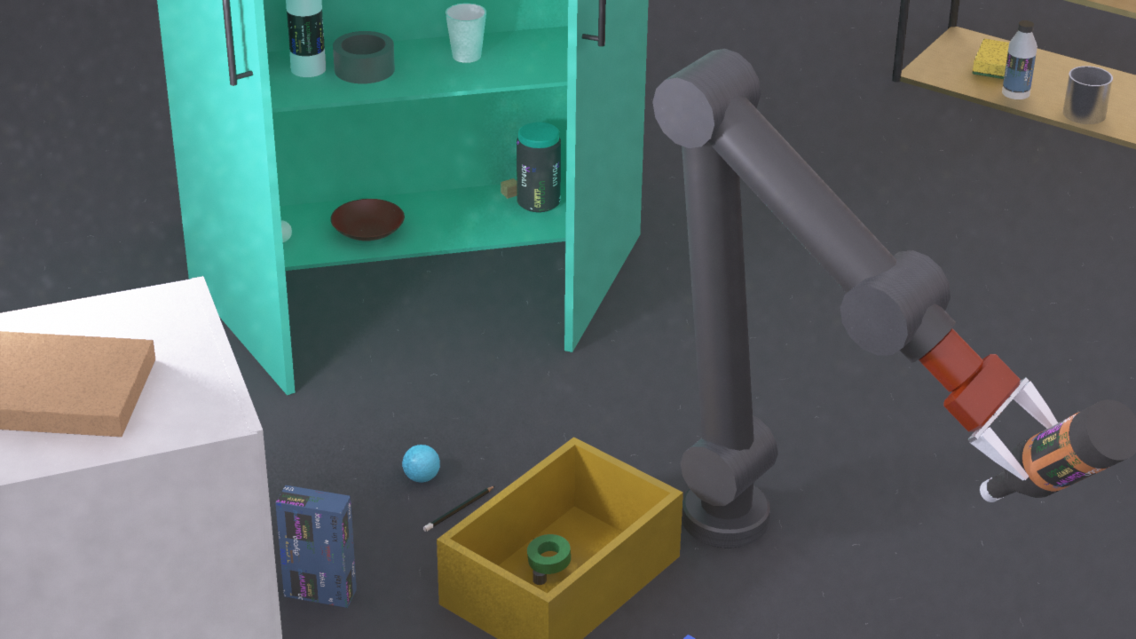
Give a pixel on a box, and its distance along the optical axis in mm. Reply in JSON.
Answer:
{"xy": [316, 546], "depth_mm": 2827}

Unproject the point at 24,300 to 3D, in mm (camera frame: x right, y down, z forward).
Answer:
(-932, -33, 3509)

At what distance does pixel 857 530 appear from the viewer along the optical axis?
9.939 feet

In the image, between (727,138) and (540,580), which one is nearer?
(727,138)

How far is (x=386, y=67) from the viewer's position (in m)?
3.491

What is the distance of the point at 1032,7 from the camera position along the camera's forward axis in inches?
176.96

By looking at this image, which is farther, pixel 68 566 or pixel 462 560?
pixel 462 560

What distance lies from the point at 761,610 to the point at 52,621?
3.462 ft

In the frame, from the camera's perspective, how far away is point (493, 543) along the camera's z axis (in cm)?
291.8

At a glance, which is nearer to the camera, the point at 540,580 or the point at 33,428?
the point at 33,428

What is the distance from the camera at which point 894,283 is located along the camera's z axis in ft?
8.390

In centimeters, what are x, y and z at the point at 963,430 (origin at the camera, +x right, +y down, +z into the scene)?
(62.4, 17.6, 323.2)

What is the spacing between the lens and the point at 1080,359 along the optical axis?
3394mm

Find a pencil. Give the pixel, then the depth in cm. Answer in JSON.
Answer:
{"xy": [457, 508], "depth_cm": 305.0}

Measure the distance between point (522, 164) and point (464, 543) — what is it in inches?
40.65

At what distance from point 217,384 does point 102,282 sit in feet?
4.443

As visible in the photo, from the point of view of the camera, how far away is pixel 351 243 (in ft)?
11.992

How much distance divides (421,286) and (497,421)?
411 millimetres

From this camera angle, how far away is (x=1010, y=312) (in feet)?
11.507
